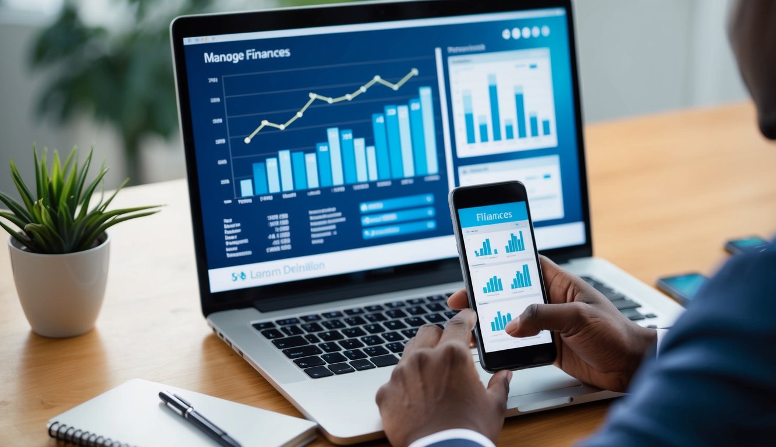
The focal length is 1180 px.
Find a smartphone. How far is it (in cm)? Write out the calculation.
Position in the image: (500, 272)
Opposite edges: (485, 185), (517, 368)
Size in the image = √((517 - 485)² + (368 - 185)²) = 186 px
Physical size ≈ 13.2 cm
Distance = focal length × physical size / size in the image = 1180 × 13.2 / 186 = 83.7 cm
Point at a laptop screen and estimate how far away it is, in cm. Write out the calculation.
Position in the image: (377, 139)
Opposite edges: (197, 173), (576, 105)
Size in the image = √((576 - 197)² + (173 - 105)²) = 385 px
Physical size ≈ 31.8 cm
Distance = focal length × physical size / size in the image = 1180 × 31.8 / 385 = 97.5 cm
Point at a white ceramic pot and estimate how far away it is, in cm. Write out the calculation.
Position in the image: (60, 288)
Opposite edges: (16, 288), (104, 288)
Size in the image = 104 - 16 = 88 px
Physical size ≈ 6.8 cm
Distance = focal length × physical size / size in the image = 1180 × 6.8 / 88 = 91.2 cm
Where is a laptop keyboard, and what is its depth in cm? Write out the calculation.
Position in the image: (377, 333)
Opposite edges: (275, 346), (654, 314)
Size in the image = √((654 - 275)² + (346 - 314)²) = 380 px
Physical size ≈ 29.1 cm
Distance = focal length × physical size / size in the image = 1180 × 29.1 / 380 = 90.4 cm
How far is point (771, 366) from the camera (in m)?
0.617
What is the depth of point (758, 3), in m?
0.650
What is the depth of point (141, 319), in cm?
96.4
